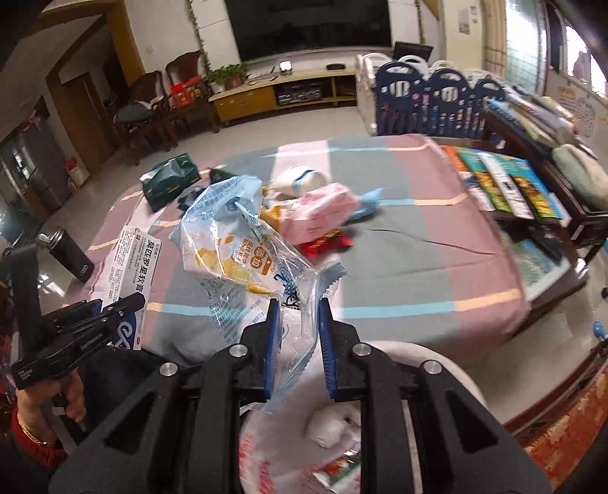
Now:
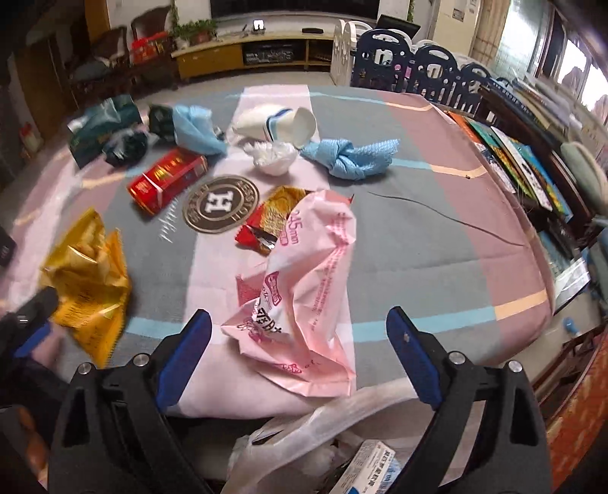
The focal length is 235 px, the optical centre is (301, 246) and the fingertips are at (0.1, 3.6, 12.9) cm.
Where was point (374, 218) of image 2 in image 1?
[363, 245]
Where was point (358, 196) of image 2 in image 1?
[353, 231]
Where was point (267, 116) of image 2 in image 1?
[294, 179]
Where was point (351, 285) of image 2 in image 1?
[344, 286]
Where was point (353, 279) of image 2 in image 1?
[346, 283]
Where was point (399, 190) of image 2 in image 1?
[385, 224]
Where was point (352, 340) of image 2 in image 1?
[343, 317]
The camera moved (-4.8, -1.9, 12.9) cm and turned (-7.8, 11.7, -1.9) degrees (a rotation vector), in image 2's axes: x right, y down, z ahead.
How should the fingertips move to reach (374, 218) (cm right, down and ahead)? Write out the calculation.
In image 1: (363, 245)
Lens distortion: small
With the camera's turn undone = (363, 245) rotated by (7.8, -11.7, 1.9) degrees = (314, 214)
Disparity in x = 314 - 374 = -60 px
Pixels from centre = 314 - 301 = 13 px
Depth = (focal length × move right - pixels from centre × move ahead) / disparity = (235 × (-4.8) - 13 × 12.9) / (-60) = (-1128 - 167.7) / (-60) = -1295.7 / (-60) = 21.6 cm
Right of the camera ≈ 7.0 cm
Down from the camera ≈ -2.7 cm
Offset = (right, down, depth) - fingertips = (7.0, -2.7, 21.6) - (0.1, 3.6, 12.9) = (6.9, -6.3, 8.7) cm
Between the fingers? no
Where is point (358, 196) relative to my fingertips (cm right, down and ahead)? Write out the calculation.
In image 1: (353, 231)
Lens distortion: small
With the camera's turn undone = (353, 231) rotated by (7.8, -11.7, 1.9) degrees = (306, 200)
Disparity in x = 306 - 358 = -52 px
Pixels from centre = 306 - 301 = 5 px
Depth = (focal length × move right - pixels from centre × move ahead) / disparity = (235 × (-4.8) - 5 × 12.9) / (-52) = (-1128 - 64.5) / (-52) = -1192.5 / (-52) = 22.9 cm
Right of the camera ≈ 5.8 cm
Down from the camera ≈ -5.1 cm
Offset = (right, down, depth) - fingertips = (5.8, -5.1, 22.9) - (0.1, 3.6, 12.9) = (5.7, -8.7, 10.0) cm
Between the fingers? no
